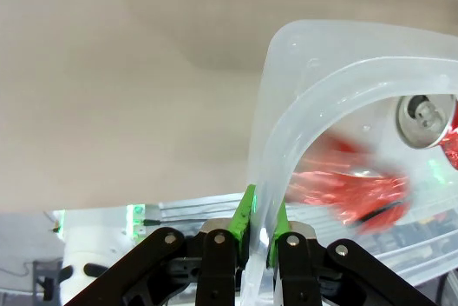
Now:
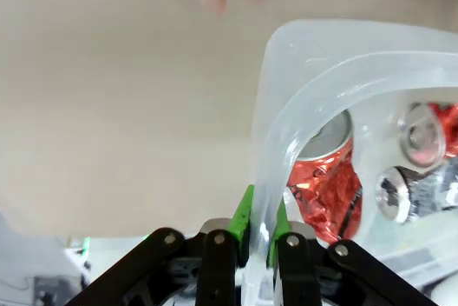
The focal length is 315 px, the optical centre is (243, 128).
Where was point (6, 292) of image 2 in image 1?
[6, 279]
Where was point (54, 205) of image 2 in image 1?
[6, 170]
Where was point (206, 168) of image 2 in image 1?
[191, 106]
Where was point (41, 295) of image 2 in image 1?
[40, 280]
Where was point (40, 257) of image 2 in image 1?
[36, 241]
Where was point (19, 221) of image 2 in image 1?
out of view
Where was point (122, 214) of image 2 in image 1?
[88, 177]
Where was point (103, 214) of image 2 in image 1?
[64, 178]
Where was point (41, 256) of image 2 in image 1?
[37, 240]
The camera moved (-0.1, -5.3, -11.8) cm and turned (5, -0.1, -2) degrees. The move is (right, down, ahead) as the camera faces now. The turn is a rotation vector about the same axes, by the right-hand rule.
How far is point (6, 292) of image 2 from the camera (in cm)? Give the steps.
Same point in image 1: (6, 279)
Lens distortion: too large to triangulate
Depth ≈ 210.6 cm
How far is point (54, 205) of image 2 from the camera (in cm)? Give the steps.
Same point in image 1: (6, 170)
Lens distortion: too large to triangulate
Depth ≈ 43.4 cm
